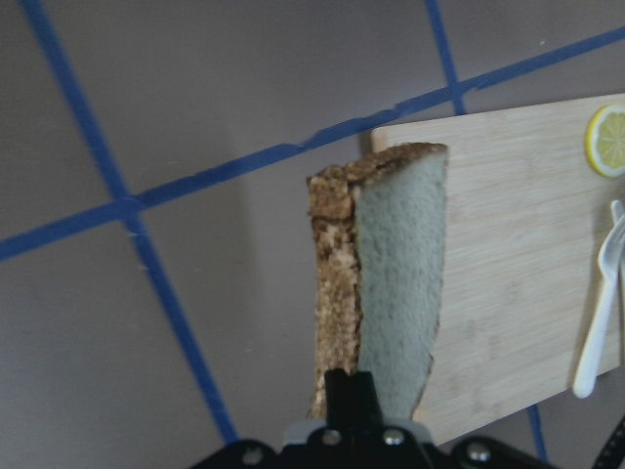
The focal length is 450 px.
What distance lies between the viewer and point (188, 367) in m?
0.283

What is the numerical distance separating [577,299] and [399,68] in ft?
0.811

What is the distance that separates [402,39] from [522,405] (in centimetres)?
30.8

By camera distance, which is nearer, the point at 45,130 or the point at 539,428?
the point at 45,130

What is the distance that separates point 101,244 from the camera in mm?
256

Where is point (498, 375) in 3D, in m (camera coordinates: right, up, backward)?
(0.148, -0.113, -0.364)

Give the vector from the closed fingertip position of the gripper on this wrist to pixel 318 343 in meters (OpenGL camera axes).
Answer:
(-0.010, 0.019, 0.000)

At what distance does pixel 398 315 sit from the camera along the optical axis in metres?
0.165

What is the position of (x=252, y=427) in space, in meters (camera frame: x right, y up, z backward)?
(-0.042, -0.129, -0.304)

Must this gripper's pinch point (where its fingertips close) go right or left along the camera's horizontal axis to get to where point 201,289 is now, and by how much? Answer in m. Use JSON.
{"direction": "left", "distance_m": 0.081}

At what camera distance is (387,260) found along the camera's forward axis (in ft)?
0.510

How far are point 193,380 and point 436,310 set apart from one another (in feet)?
0.564

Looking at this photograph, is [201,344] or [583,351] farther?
[583,351]

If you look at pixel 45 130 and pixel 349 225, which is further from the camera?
pixel 45 130

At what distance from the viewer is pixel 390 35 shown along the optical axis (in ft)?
0.997

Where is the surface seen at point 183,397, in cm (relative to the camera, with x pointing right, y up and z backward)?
(-8.2, -10.2, -28.5)

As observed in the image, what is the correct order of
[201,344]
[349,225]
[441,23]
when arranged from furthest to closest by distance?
[441,23] > [201,344] > [349,225]

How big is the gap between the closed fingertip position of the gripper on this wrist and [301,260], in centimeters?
14.9

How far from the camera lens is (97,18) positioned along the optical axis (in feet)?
0.791

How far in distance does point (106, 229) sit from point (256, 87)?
0.396 ft

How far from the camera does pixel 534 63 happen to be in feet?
1.149

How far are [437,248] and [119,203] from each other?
0.585 ft

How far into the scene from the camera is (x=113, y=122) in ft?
0.822

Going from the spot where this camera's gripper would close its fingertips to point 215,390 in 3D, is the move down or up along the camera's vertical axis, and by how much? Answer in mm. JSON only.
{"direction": "down", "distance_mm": 42}

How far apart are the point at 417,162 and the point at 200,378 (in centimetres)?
20.3

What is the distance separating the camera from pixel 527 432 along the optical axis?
1.294ft

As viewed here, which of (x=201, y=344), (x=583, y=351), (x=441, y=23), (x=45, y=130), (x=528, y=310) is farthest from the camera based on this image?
(x=583, y=351)
